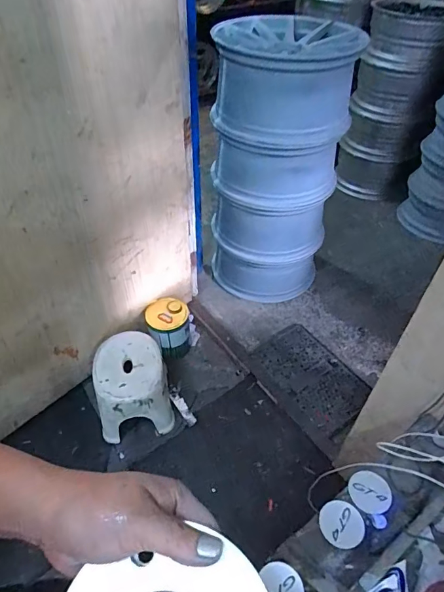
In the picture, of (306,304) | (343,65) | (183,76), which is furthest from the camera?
(306,304)

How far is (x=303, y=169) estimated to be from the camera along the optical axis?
59.64 inches

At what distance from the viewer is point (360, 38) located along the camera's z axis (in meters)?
1.404

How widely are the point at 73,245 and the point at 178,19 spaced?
69.1 centimetres

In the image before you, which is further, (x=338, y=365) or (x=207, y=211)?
(x=207, y=211)

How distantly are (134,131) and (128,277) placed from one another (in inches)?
18.76

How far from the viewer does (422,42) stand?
2.004 metres

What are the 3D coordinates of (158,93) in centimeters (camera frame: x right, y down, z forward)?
(-17.4, -55.2, 111.8)

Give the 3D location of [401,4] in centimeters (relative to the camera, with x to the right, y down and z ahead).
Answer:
(93.4, -152.2, 214.3)

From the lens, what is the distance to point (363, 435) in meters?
1.135

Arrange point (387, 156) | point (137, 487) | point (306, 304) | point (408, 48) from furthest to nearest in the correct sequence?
point (387, 156)
point (408, 48)
point (306, 304)
point (137, 487)

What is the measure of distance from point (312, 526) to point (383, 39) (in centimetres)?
229.4

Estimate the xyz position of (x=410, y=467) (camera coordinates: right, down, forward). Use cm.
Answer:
(34.8, 31.7, 76.0)

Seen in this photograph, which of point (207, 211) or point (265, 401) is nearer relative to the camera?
point (265, 401)

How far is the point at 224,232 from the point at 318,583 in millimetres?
1379

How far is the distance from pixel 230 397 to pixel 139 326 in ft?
1.418

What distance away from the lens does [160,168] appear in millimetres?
1282

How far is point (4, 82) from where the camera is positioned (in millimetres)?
810

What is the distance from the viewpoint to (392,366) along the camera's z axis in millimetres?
896

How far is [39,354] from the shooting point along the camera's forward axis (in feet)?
4.224

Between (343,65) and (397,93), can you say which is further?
(397,93)

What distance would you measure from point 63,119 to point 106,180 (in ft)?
0.687

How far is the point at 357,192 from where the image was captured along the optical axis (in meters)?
2.495
